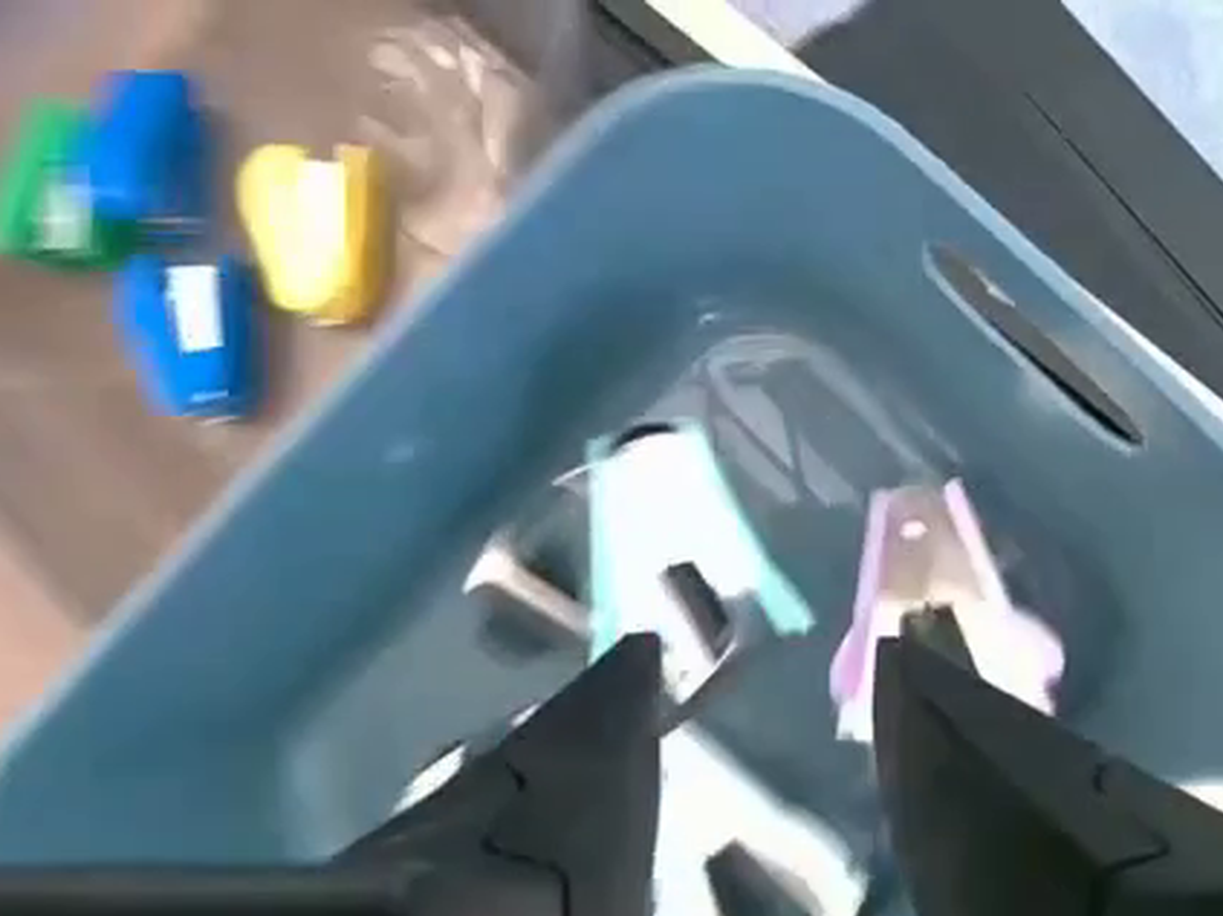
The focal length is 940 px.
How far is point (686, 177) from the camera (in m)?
0.16
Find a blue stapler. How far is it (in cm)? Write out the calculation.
Location: (186, 301)
Edges: (186, 264), (186, 414)
Size in pixels = 414 - 264 = 150 px
Physical size: about 3.5 cm
Depth = focal length * physical size / size in pixels = 940 * 3.5 / 150 = 21.9 cm
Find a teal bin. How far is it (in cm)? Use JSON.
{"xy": [744, 273], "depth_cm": 19.1}
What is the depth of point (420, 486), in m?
0.18
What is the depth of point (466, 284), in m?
0.15
